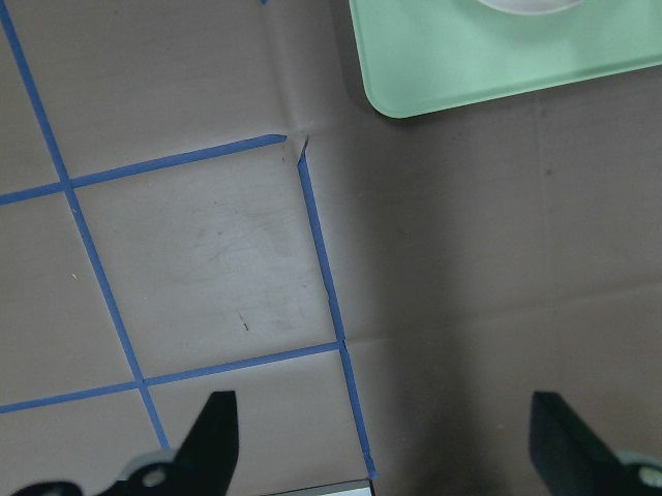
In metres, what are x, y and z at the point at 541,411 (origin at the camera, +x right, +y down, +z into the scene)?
(0.059, 0.047, 0.137)

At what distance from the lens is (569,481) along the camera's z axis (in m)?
0.120

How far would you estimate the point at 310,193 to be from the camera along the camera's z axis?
492mm

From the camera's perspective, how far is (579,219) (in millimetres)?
508

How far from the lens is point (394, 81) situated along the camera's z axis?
1.515 feet

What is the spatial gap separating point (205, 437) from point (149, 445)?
52.3cm

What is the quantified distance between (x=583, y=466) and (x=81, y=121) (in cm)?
50.0

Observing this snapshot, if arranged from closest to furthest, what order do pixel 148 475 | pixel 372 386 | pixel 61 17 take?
pixel 148 475
pixel 61 17
pixel 372 386

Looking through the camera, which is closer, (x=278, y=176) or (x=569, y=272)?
(x=278, y=176)

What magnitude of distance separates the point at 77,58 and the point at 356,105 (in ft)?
0.882

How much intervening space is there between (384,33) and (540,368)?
1.332 feet

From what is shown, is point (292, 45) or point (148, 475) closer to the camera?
point (148, 475)

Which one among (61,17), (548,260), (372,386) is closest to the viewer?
(61,17)

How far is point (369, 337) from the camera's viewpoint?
538mm

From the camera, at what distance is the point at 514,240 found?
1.679ft

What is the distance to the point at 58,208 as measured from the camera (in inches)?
19.25

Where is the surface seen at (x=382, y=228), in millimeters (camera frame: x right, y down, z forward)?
(49, -19, 504)

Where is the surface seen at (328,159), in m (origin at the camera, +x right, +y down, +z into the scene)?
(-0.007, -0.088, 0.483)

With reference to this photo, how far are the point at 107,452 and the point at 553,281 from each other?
0.556 metres

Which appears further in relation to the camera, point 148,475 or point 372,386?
point 372,386

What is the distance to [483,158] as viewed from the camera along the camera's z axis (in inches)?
19.19

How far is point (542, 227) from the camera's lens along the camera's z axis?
0.509 m

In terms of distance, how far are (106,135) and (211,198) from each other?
118 mm
